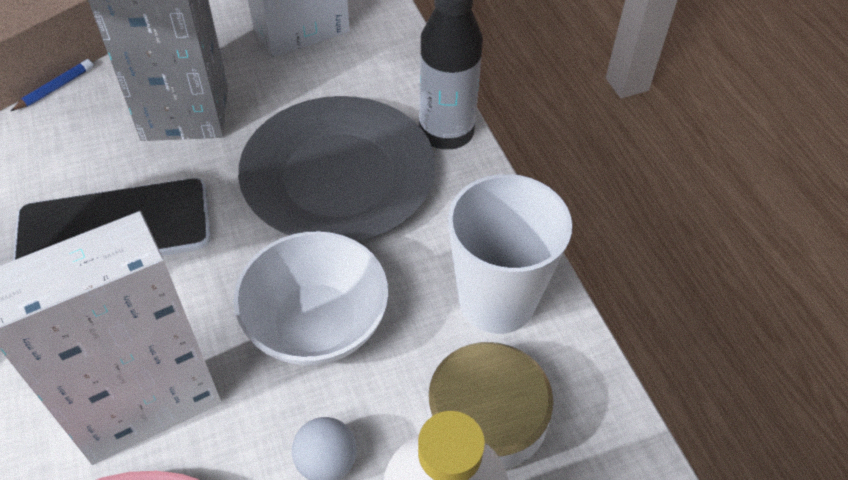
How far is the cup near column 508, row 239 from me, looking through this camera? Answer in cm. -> About 63.5cm.
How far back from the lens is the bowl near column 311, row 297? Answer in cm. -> About 64.3cm.
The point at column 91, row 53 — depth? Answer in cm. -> About 79.7cm.
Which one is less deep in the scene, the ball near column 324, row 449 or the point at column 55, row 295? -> The point at column 55, row 295.
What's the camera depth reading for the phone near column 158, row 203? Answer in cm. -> About 69.1cm.
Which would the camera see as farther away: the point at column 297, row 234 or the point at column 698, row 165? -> The point at column 698, row 165.
